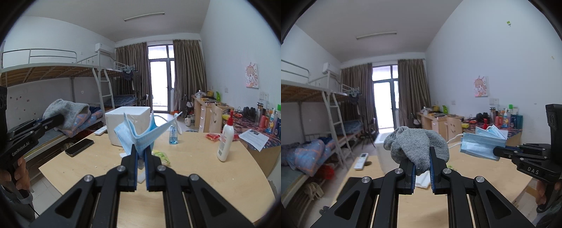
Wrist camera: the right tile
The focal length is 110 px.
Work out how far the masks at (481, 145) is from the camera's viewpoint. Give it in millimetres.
184 mm
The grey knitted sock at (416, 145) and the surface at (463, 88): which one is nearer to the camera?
The grey knitted sock at (416, 145)
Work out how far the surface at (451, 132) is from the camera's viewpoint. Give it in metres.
1.322 m
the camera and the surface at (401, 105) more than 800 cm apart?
Nope
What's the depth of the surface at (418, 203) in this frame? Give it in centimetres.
26.6 cm
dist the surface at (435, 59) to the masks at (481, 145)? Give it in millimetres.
3353 mm
